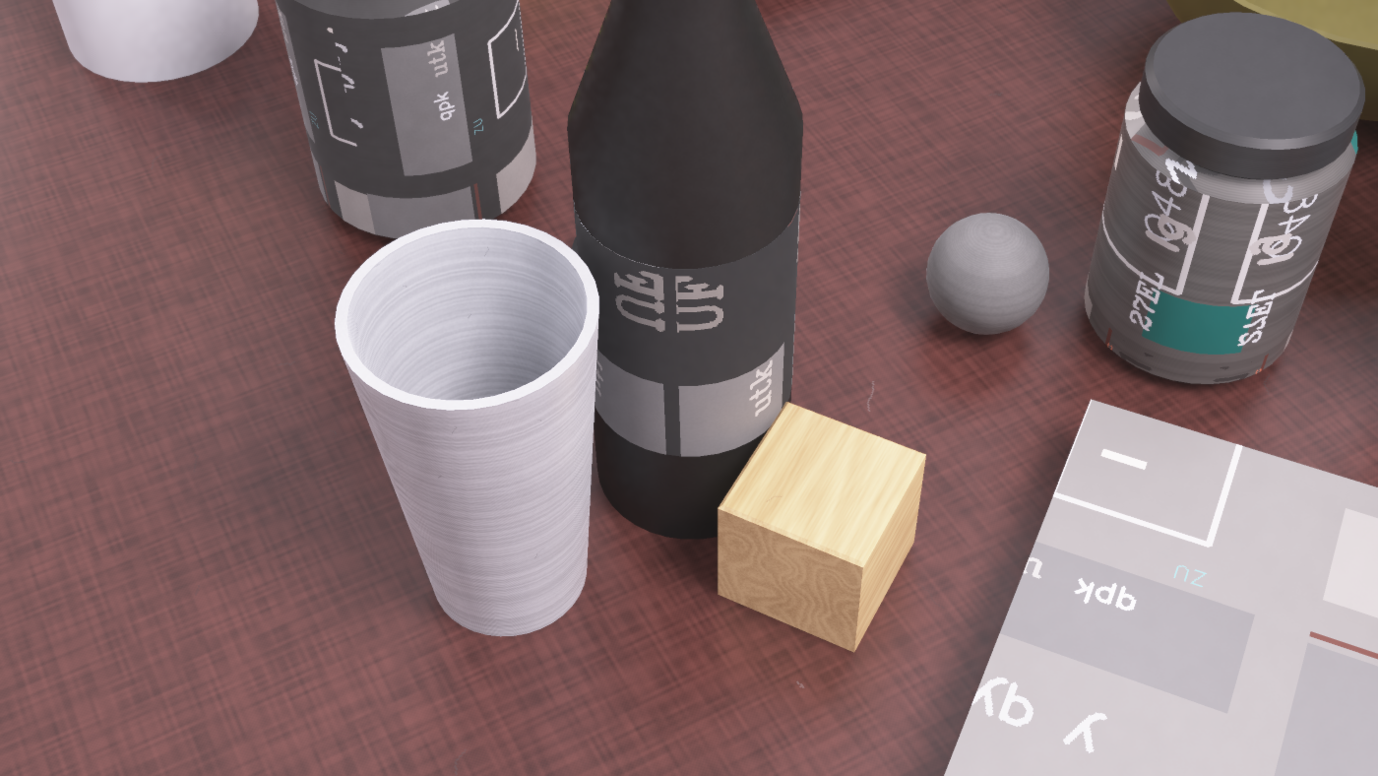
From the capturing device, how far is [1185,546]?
0.49m

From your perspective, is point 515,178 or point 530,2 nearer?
point 515,178

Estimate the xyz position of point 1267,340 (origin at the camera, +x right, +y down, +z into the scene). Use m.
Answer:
(0.182, -0.015, 0.541)

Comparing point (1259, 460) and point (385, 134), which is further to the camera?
point (385, 134)

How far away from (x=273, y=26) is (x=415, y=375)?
27.8 centimetres

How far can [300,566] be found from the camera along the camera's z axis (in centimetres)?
51.6

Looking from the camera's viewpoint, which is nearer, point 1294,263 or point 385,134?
point 1294,263

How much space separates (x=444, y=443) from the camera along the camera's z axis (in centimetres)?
41.9

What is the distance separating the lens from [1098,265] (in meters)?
0.55

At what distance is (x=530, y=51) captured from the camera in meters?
0.68

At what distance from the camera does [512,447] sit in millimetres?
424

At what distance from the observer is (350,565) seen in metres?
0.52

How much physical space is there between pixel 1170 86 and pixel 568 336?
0.623 ft

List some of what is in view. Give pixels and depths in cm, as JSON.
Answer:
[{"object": "block", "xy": [819, 525], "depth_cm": 46.9}, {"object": "ball", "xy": [987, 274], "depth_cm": 54.5}]

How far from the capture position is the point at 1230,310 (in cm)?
52.5

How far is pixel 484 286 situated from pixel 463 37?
0.12m

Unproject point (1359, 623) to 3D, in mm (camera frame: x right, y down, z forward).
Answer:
(184, 65, 471)

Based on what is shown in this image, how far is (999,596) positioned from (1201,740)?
0.254ft
